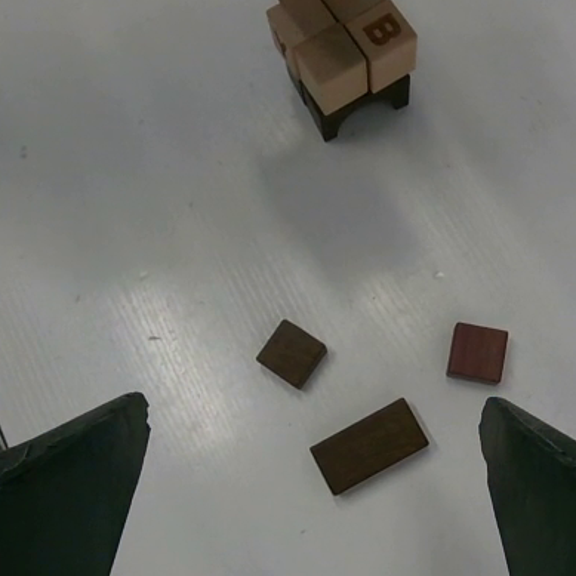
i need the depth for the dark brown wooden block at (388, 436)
31.8 centimetres

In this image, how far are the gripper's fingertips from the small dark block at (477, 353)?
19.3 centimetres

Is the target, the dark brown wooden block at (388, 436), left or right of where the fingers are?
Right

